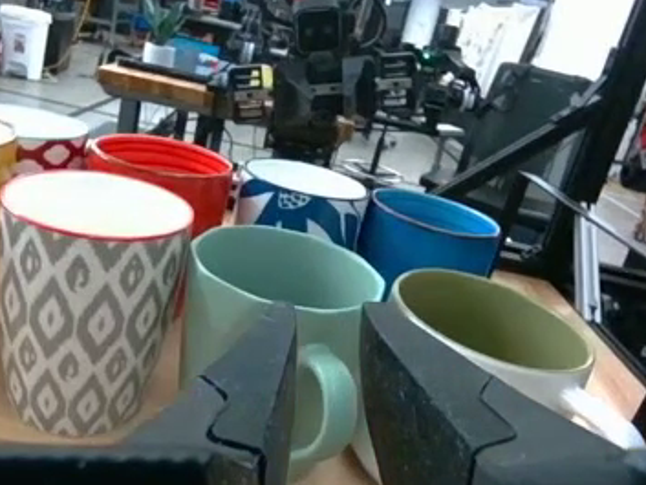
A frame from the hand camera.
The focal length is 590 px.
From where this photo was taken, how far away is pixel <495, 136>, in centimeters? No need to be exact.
296 centimeters
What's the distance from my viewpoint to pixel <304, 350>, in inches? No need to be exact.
9 inches
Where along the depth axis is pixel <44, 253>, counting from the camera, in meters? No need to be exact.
0.23 meters
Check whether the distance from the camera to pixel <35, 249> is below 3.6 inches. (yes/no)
No
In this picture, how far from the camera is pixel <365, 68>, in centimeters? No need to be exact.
57 centimeters
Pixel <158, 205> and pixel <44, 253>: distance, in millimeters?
61 millimeters
